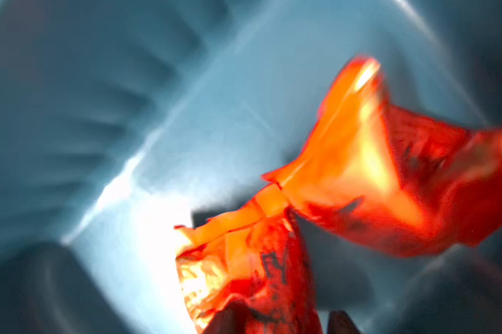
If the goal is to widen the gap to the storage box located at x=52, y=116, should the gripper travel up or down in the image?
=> down
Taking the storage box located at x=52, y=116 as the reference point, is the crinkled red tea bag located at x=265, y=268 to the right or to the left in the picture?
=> right
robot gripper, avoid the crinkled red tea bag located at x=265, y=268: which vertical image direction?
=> down
